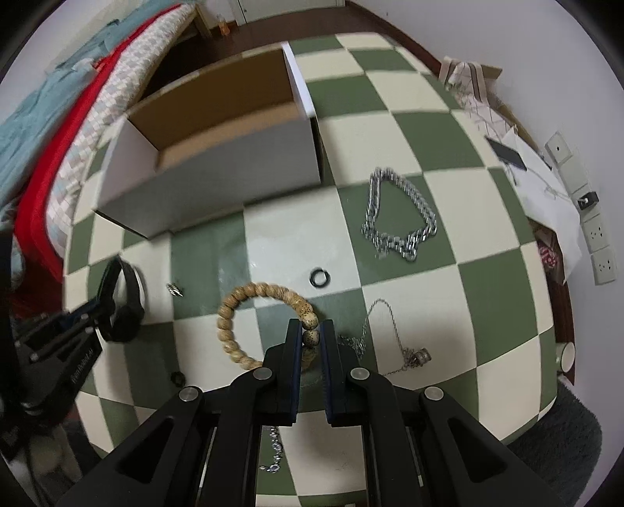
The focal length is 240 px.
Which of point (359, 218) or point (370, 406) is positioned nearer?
point (370, 406)

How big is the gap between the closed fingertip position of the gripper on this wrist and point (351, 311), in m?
0.03

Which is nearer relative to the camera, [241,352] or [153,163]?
[241,352]

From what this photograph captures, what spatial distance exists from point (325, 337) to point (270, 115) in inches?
8.17

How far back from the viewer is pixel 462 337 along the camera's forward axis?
0.14 metres

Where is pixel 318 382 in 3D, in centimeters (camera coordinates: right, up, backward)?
(0.5, -7.6, -14.3)

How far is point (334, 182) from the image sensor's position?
6.88 inches

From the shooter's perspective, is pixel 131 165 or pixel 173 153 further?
pixel 173 153

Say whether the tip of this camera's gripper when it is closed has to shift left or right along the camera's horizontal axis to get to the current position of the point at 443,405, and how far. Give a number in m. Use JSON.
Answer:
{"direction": "right", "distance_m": 0.038}

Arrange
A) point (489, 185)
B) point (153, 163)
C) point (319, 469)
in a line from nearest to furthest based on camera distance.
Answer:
point (319, 469)
point (489, 185)
point (153, 163)

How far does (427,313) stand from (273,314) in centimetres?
10.3

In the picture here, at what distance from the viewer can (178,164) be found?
0.387ft

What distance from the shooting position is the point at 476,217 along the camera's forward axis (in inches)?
6.10

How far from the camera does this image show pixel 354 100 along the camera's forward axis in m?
0.20

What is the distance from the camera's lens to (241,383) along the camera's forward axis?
6.7cm

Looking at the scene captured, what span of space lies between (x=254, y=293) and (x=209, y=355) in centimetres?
5.9

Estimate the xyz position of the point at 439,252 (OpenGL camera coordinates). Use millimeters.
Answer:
(91, 9, -153)

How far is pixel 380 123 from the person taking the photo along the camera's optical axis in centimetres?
18.5

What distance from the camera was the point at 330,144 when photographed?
184 millimetres

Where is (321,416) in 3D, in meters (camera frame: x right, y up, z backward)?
(0.007, -0.100, -0.137)

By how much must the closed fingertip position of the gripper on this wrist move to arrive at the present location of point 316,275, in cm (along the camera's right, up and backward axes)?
(0.3, 3.0, -3.1)

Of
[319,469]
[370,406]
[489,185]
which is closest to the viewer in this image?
[370,406]

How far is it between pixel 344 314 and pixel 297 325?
0.05 meters

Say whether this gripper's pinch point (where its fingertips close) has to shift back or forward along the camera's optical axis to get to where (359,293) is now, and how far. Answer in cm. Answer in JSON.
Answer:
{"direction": "forward", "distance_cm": 2.5}

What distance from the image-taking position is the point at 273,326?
0.15m

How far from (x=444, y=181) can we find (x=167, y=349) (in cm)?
26.1

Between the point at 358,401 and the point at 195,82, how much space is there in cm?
25.4
